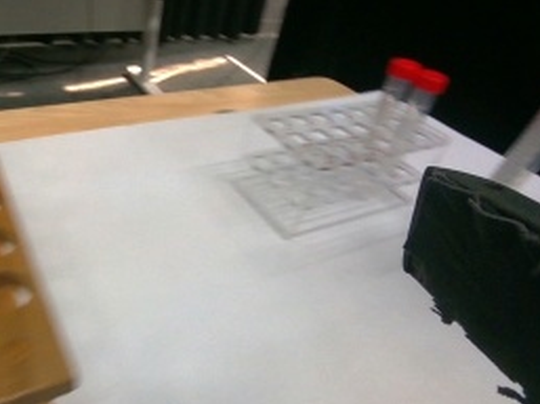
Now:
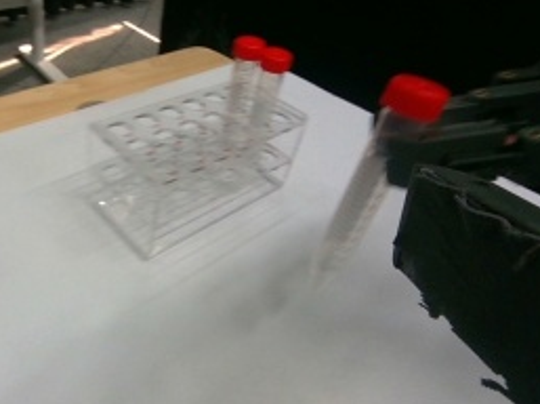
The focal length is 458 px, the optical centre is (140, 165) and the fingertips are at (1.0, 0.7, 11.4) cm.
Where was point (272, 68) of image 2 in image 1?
[426, 87]
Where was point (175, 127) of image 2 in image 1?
[326, 129]
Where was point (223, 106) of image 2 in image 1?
[369, 120]
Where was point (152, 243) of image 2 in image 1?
[296, 225]
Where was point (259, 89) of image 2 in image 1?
[407, 108]
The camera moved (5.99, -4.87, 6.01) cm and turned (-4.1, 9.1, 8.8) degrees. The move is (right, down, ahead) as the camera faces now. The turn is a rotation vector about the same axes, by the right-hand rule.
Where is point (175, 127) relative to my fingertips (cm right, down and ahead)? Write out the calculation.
Match in image 1: (326, 129)
Lens distortion: small
Corrected for the turn = (326, 129) rotated by (4.1, -9.1, -8.8) degrees = (238, 77)
Disparity in x = 238 - 175 = 63 px
Pixels from centre = 238 - 140 = 98 px
Depth = (focal length × move right - pixels from centre × move ahead) / disparity = (458 × 5.99 - 98 × 6.01) / 63 = (2743.42 - 588.98) / 63 = 2154.44 / 63 = 34.2 cm
Right of the camera = (x - centre x) × depth / focal length = (175 - 140) × 34.2 / 458 = 2.6 cm
Down from the camera = (y - centre y) × depth / focal length = (127 - 165) × 34.2 / 458 = -2.8 cm
Offset = (right, down, depth) - fingertips = (2.6, -2.8, 34.2) - (1.0, 0.7, 11.4) = (1.6, -3.5, 22.8) cm
Between the fingers? no
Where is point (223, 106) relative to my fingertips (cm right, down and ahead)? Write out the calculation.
Match in image 1: (369, 120)
Lens distortion: small
Corrected for the turn = (369, 120) rotated by (4.1, -9.1, -8.8) degrees = (275, 63)
Disparity in x = 275 - 223 = 52 px
Pixels from centre = 275 - 140 = 135 px
Depth = (focal length × move right - pixels from centre × move ahead) / disparity = (458 × 5.99 - 135 × 6.01) / 52 = (2743.42 - 811.35) / 52 = 1932.07 / 52 = 37.2 cm
Right of the camera = (x - centre x) × depth / focal length = (223 - 140) × 37.2 / 458 = 6.7 cm
Down from the camera = (y - centre y) × depth / focal length = (106 - 165) × 37.2 / 458 = -4.8 cm
Offset = (right, down, depth) - fingertips = (6.7, -4.8, 37.2) - (1.0, 0.7, 11.4) = (5.7, -5.5, 25.8) cm
Between the fingers? no
